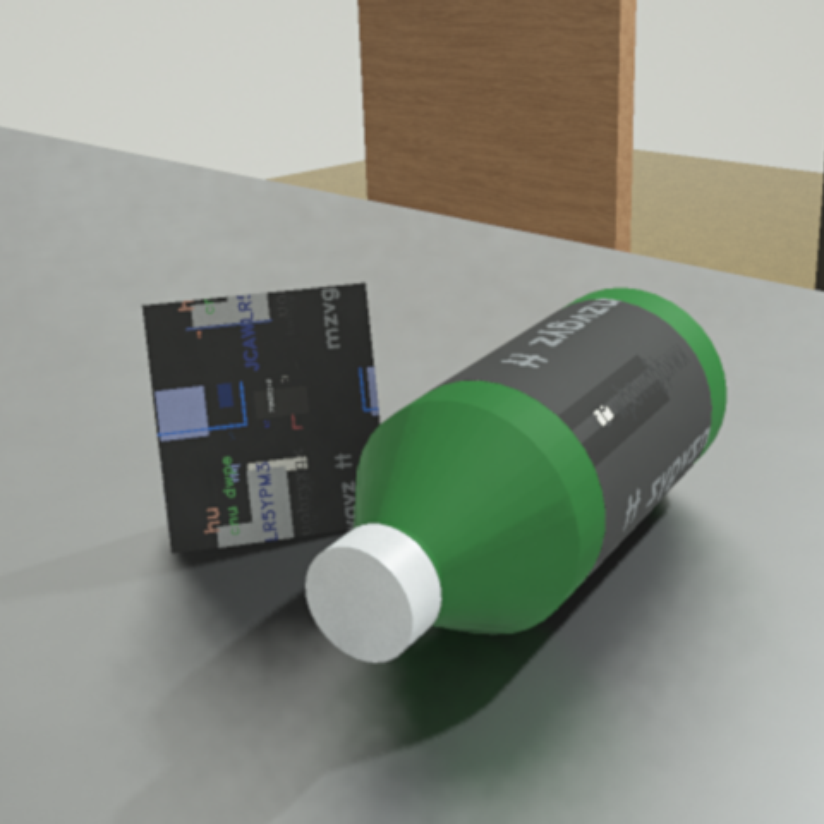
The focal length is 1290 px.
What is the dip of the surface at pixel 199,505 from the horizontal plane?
About 74°.
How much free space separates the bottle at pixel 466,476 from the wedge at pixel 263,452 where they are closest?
About 25 millimeters.
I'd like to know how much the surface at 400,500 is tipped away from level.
About 33°.
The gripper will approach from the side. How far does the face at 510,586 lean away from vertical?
About 13°.
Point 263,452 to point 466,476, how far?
About 109 millimeters.
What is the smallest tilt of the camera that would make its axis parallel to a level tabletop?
About 21°.
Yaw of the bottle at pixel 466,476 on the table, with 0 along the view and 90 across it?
About 32°.
